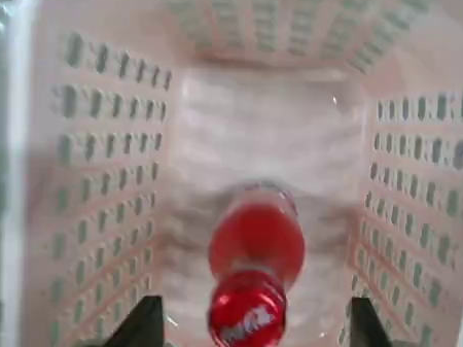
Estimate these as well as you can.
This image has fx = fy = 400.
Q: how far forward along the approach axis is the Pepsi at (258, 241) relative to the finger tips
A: 33 mm
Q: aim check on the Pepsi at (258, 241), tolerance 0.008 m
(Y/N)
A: N
